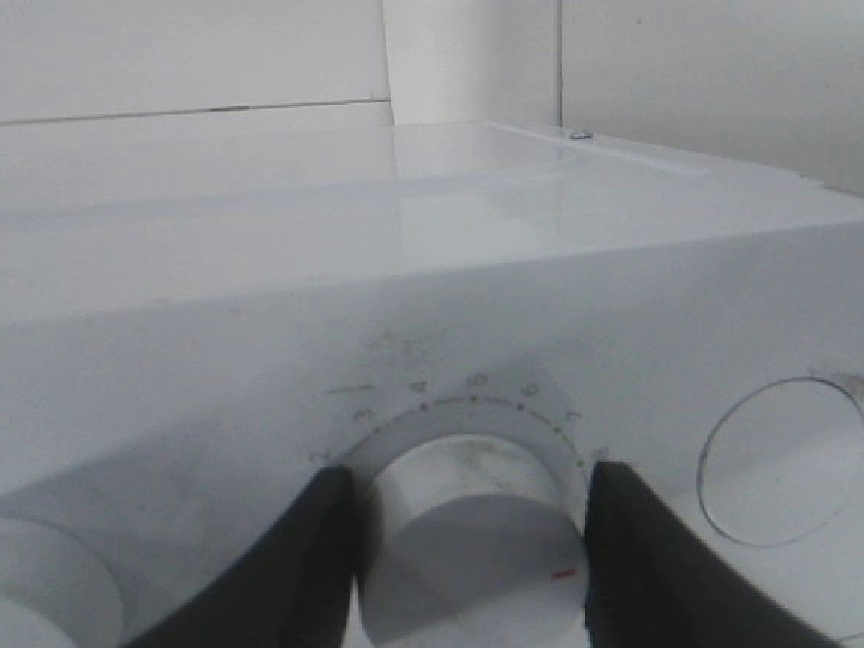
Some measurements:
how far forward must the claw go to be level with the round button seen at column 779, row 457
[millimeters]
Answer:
The round button seen at column 779, row 457 is 18 mm ahead.
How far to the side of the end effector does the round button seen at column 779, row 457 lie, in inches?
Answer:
Should be 2.3 in right.
